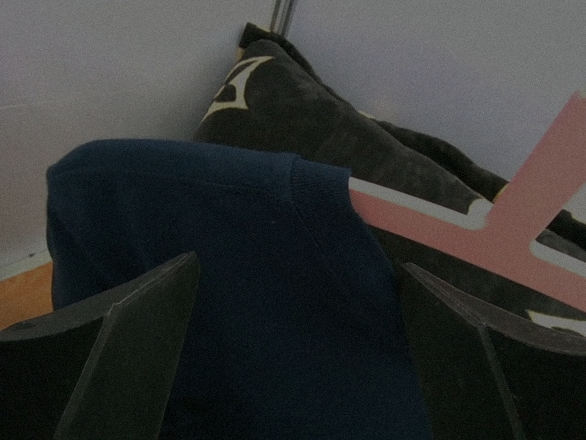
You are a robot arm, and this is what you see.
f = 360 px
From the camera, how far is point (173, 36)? Estimated at 49.7 centimeters.
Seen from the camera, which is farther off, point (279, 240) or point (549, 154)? Farther: point (279, 240)
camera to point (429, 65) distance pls Approximately 50.1 centimeters.
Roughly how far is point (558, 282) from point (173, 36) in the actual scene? It's about 54.1 centimeters.
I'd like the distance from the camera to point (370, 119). Around 49.2 centimeters.
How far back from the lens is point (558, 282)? 11.8 centimeters from the camera.
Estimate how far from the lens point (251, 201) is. Approximately 14.2 centimeters.
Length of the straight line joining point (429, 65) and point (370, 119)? Somewhere around 11.8 centimeters.
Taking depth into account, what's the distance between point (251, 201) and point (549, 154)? Around 9.9 centimeters.
